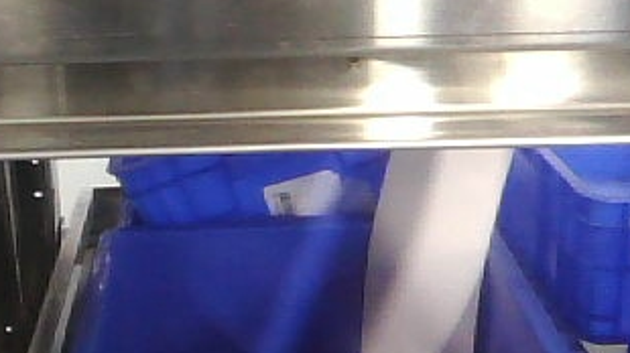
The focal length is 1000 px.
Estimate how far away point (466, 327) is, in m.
0.87
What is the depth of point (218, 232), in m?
0.91
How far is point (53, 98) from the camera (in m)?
0.33
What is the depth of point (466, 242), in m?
0.86
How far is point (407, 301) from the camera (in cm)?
88.9
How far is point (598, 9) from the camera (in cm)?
29.7
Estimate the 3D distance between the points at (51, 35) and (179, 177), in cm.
66.5
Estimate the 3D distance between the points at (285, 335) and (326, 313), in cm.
4.3
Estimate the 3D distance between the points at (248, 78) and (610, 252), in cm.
79.0
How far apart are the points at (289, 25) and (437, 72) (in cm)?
6.3
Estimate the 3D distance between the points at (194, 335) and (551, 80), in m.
0.66
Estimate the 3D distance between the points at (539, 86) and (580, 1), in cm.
4.6
